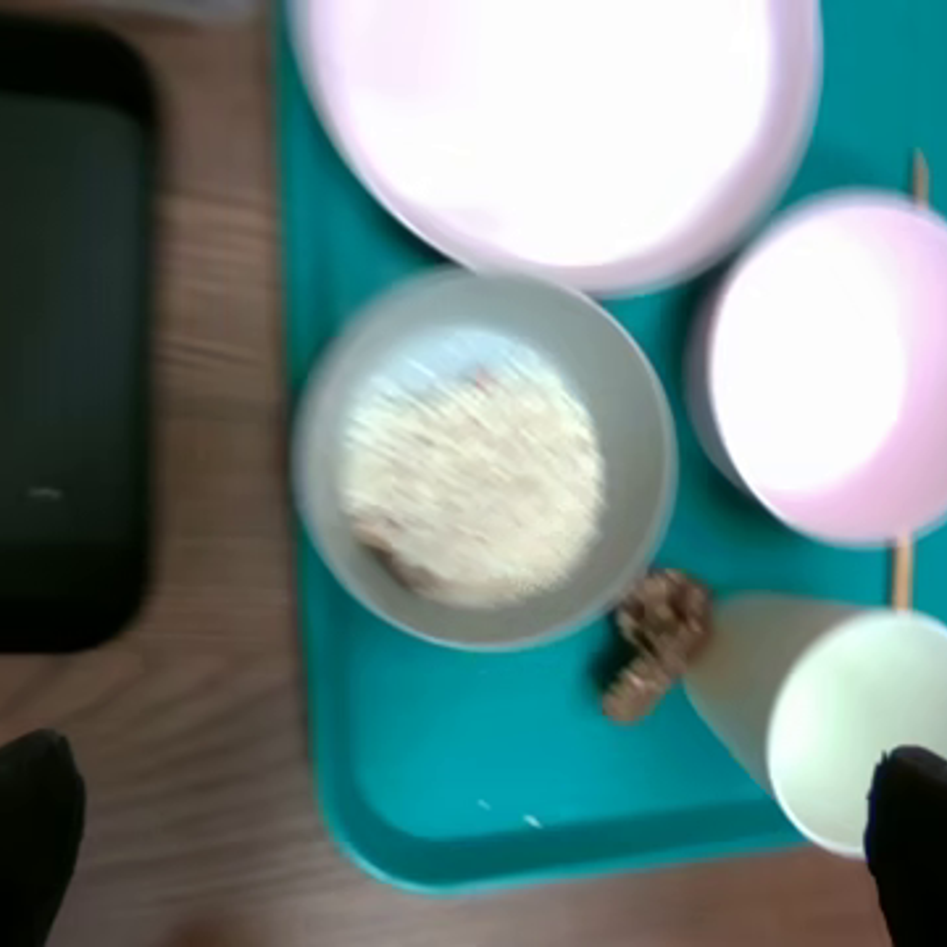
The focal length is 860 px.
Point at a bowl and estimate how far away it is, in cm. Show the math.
Location: (456, 319)
Edge pixels: (484, 277), (484, 648)
Apparent size = 648 - 277 = 371 px
Physical size ≈ 11.9 cm
Distance from the camera = focal length * physical size / apparent size = 860 * 11.9 / 371 = 27.6 cm
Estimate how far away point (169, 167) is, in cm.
29.1
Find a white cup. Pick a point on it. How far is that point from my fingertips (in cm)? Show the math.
Where the fingertips would meet: at (469, 779), depth ≈ 9.5 cm
White cup: at (829, 682), depth ≈ 26.1 cm
Ahead = object depth - fingertip depth = 26.1 - 9.5 = 16.6 cm
Right of the fingertips ≈ 10.9 cm
Down from the fingertips ≈ 3.0 cm
Distance = sqrt(ahead^2 + right^2 + down^2) = sqrt(16.6^2 + 10.9^2 + 3.0^2) = 20.1 cm
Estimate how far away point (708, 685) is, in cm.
30.6
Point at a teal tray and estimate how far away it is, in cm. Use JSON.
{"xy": [490, 790], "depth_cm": 32.7}
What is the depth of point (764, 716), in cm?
26.1
